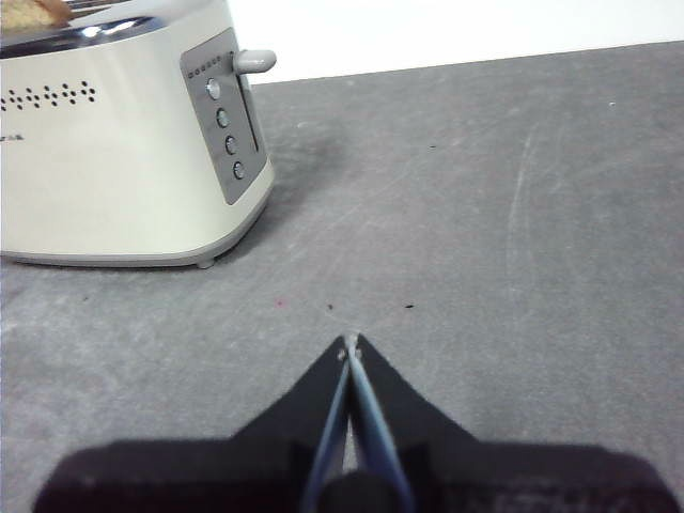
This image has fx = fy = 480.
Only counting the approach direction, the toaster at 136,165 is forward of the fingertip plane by 21.4 centimetres.
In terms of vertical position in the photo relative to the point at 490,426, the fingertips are further up.
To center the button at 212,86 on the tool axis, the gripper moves 9.6 centimetres left and 6.0 centimetres up.
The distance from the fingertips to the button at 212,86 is 27.4 centimetres.
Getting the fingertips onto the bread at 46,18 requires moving 19.0 centimetres left, 10.1 centimetres up and 22.9 centimetres forward.
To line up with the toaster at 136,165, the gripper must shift left.
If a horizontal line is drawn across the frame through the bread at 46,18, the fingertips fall below it.
